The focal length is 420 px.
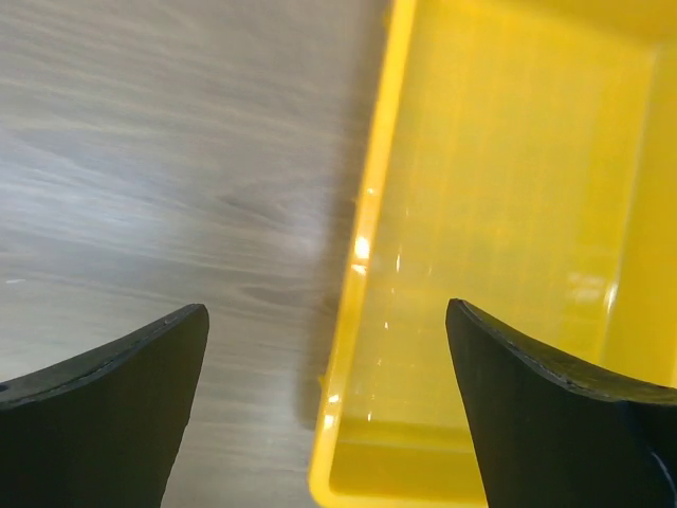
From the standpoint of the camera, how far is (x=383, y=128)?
0.762 feet

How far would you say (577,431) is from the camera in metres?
0.068

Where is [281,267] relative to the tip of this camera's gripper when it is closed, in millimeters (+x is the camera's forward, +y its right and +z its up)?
(141, -35, 12)

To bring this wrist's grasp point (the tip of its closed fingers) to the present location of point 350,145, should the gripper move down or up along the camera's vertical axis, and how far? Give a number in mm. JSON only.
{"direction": "up", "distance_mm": 98}

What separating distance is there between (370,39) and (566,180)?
0.601ft

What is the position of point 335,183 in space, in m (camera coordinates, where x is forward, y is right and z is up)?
(0.294, -0.003, 0.052)

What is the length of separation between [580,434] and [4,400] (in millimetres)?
92

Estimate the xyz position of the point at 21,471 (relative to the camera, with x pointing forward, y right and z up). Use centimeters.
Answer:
(6.4, -4.9, -3.3)

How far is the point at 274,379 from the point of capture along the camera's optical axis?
0.293 metres

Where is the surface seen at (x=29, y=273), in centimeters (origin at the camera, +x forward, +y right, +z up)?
(26.2, -19.8, -1.0)

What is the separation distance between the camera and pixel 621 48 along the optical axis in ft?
1.064

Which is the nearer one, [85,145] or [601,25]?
[85,145]

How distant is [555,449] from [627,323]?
312 mm

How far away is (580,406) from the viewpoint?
0.067 metres

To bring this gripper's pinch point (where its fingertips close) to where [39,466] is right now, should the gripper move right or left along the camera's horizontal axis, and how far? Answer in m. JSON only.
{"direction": "left", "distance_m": 0.044}

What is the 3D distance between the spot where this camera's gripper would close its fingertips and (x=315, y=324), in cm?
15.0

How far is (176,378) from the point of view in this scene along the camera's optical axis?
121 millimetres

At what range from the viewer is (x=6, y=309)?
26.1 centimetres

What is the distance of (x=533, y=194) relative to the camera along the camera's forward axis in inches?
12.56

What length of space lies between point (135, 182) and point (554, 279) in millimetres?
314

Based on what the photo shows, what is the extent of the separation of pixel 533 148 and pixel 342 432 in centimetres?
25.5

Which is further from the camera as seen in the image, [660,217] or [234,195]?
[660,217]

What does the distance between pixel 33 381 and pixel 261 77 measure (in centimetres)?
25.0

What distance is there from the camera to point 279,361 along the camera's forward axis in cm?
29.3

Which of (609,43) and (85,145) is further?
(609,43)
